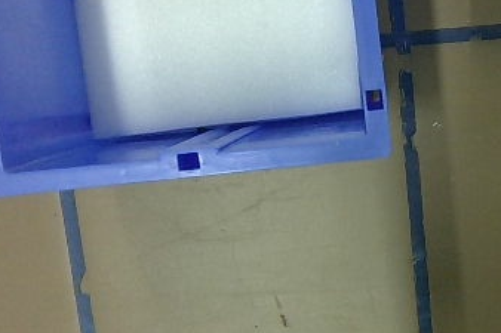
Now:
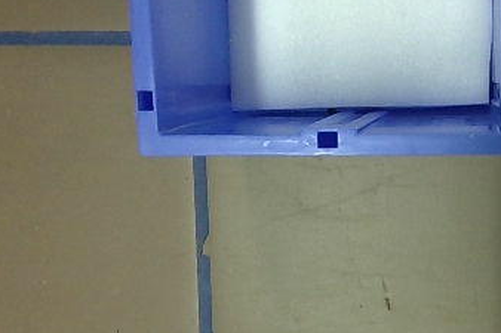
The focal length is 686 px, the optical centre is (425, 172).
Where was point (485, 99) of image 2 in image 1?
[357, 105]
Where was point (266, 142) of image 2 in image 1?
[123, 170]
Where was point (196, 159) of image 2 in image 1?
[63, 193]
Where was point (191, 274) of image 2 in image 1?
[71, 315]
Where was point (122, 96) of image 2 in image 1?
out of view
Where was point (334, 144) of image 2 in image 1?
[196, 165]
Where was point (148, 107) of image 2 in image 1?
out of view
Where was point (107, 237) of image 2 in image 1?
out of view
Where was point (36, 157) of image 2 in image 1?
out of view
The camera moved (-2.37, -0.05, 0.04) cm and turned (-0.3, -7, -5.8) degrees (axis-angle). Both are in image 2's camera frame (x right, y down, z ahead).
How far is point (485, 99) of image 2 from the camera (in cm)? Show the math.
In image 1: (357, 105)
Lens distortion: small
Without the rotation = (357, 105) rotated by (0.3, 7, 5.8) degrees = (448, 99)
Shift in x = 448 - 485 = -37 px
Pixels from centre = 448 - 425 = 23 px
Depth = (focal length * move right - pixels from centre * move ahead) / shift = (686 * (-2.37) - 23 * 0.04) / (-37) = (-1625.82 - 0.92) / (-37) = -1626.74 / (-37) = 44.0 cm
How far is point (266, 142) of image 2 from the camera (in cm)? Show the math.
In image 1: (123, 170)
Lens distortion: small
Without the rotation = (123, 170) rotated by (0.3, 7, 5.8) degrees = (220, 142)
Shift in x = 220 - 266 = -46 px
Pixels from centre = 220 - 425 = -205 px
Depth = (focal length * move right - pixels from centre * move ahead) / shift = (686 * (-2.37) - (-205) * 0.04) / (-46) = (-1625.82 - (-8.2)) / (-46) = -1617.62 / (-46) = 35.2 cm
